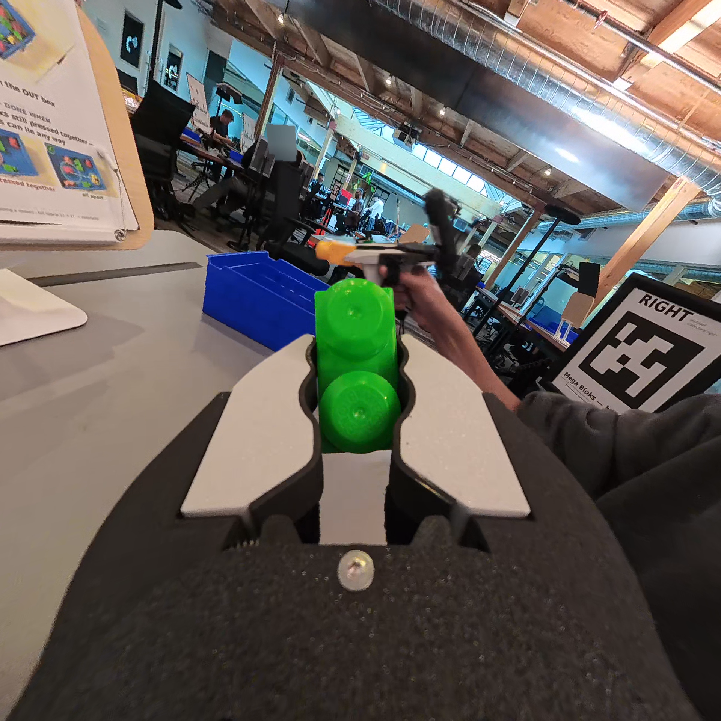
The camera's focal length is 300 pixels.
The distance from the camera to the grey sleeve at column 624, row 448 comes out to 0.402 m.
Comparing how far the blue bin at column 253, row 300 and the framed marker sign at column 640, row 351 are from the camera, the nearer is the blue bin.
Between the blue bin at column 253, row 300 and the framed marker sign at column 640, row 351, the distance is 0.740 m.
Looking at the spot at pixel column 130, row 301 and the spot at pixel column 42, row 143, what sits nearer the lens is the spot at pixel column 42, row 143.
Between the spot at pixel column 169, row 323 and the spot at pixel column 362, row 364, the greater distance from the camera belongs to the spot at pixel column 169, row 323.
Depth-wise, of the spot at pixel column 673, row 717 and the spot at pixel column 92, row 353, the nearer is the spot at pixel column 673, row 717.
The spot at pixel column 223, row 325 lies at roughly 0.534 m from the camera.
